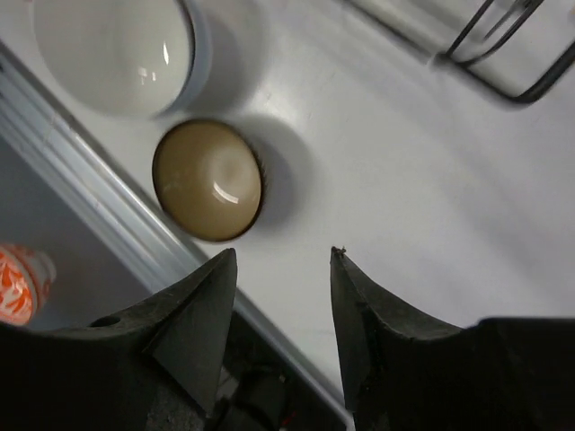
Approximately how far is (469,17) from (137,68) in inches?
11.35

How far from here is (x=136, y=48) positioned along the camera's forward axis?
32.4 centimetres

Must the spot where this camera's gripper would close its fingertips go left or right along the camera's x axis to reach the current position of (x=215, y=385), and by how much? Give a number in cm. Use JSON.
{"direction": "left", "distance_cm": 2.0}

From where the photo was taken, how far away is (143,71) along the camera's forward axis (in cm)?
33.0

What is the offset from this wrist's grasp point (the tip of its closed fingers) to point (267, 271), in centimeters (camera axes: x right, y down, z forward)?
(-2.5, 4.5, 23.9)

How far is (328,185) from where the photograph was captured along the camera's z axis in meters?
0.339

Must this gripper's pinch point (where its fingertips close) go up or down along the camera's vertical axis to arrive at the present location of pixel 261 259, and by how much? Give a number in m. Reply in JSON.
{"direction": "down", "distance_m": 0.032}

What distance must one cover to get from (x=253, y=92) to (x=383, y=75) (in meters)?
0.120

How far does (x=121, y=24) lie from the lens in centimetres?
31.0

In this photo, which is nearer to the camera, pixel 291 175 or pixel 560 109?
pixel 560 109

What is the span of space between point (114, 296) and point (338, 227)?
0.330 m

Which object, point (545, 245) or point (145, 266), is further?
point (145, 266)

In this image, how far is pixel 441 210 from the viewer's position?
311 millimetres

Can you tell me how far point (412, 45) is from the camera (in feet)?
0.925

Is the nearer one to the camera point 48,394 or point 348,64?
point 48,394

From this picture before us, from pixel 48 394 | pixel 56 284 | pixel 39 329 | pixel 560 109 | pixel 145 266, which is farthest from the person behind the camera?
pixel 39 329

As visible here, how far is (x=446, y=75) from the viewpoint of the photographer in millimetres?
281

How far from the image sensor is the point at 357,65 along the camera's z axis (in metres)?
0.301

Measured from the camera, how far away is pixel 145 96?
1.060ft

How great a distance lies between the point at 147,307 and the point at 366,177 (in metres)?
0.265

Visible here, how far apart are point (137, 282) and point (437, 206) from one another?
0.371m

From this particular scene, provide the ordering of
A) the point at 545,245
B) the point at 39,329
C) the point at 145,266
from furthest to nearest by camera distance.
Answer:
the point at 39,329 > the point at 145,266 > the point at 545,245

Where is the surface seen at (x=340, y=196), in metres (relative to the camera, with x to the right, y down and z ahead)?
(0.043, -0.016, 0.338)

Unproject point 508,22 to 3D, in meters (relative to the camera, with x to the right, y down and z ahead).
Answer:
(0.157, -0.140, 0.257)

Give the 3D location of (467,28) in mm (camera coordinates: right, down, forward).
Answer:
(131, -140, 265)

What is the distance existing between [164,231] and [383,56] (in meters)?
0.301

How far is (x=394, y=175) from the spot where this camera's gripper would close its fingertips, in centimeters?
19.9
